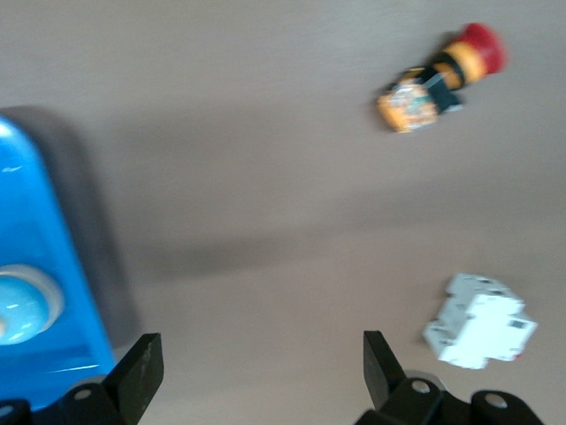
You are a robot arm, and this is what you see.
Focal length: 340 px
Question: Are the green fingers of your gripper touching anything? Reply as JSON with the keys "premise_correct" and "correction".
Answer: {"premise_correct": false, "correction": "My gripper's fingers are black, not green."}

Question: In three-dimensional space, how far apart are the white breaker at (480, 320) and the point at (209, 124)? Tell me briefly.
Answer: 0.278 meters

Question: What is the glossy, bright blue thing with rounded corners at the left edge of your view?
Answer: a blue plastic tray

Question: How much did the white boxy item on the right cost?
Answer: I can't tell what it cost from a photo.

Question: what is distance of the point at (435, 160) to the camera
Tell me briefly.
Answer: The camera is 0.274 meters from the point at (435, 160).

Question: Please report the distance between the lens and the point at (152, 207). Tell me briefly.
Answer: Roughly 0.275 meters from the viewpoint.

